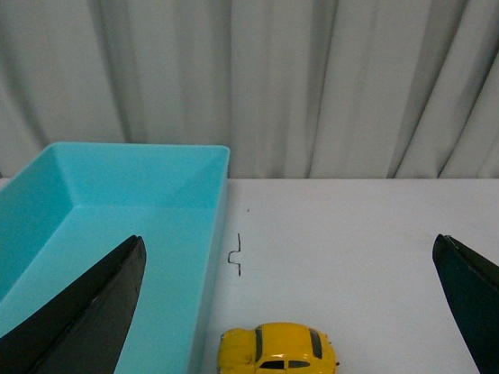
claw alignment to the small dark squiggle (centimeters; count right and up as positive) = [-2.6, -25.2]
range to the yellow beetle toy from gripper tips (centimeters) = 23.7
